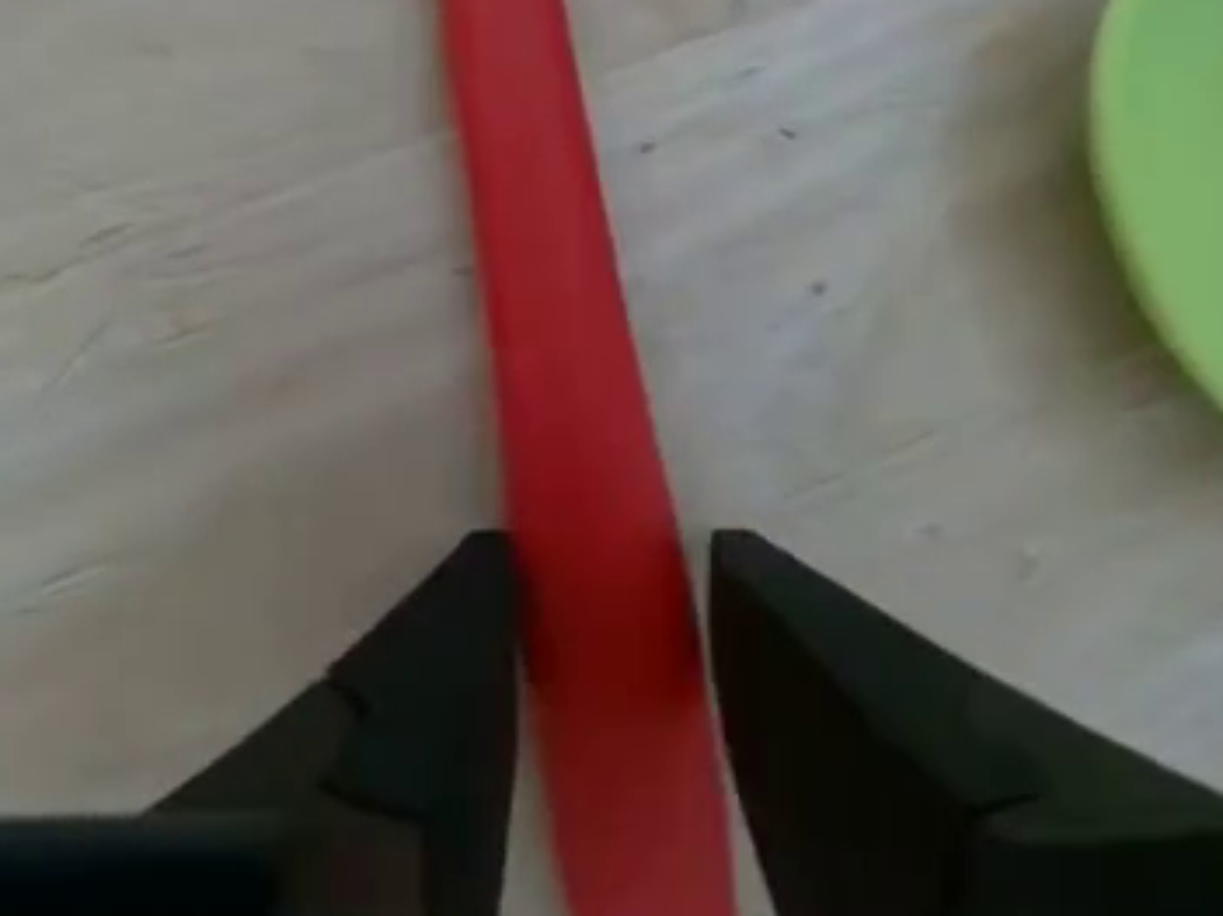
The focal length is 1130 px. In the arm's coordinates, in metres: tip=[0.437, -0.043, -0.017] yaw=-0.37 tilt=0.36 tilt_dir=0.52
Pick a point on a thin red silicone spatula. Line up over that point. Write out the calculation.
Thin red silicone spatula: pixel (552, 332)
Spot straight below the gripper: (601, 570)
Gap right in the picture ≈ -0.008 m
Gap up in the picture ≈ 0.024 m
Picture right, in the arm's axes = (cos(yaw), sin(yaw)) = (cos(-0.37), sin(-0.37)) = (0.932, -0.362)
Picture up, in the arm's axes = (-sin(yaw), cos(yaw)) = (0.362, 0.932)
Move = gap right × picture right + gap up × picture up = -0.008 × (0.932, -0.362) + 0.024 × (0.362, 0.932) = (0.001, 0.025) m
New position = tip + move = (0.437, -0.043) + (0.001, 0.025) = (0.438, -0.018) m
Length of the move = √(0.001² + 0.025²) = 0.025 m
Already lined up (within 0.02 m)? 0.025 ≥ 0.02, so no
